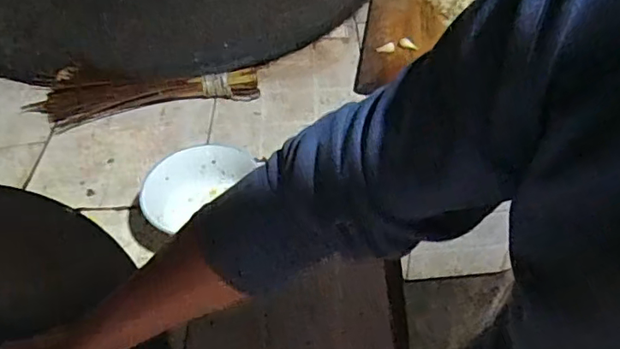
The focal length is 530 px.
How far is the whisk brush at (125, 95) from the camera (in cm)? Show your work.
Edges: (22, 109), (259, 68)
Physical span across the line of sight ≈ 39.8 cm
Apparent span = √((259 − 22)² + (109 − 68)²) = 241 px
Depth = focal length × physical span / apparent span = 530 × 39.8 / 241 = 87.5 cm
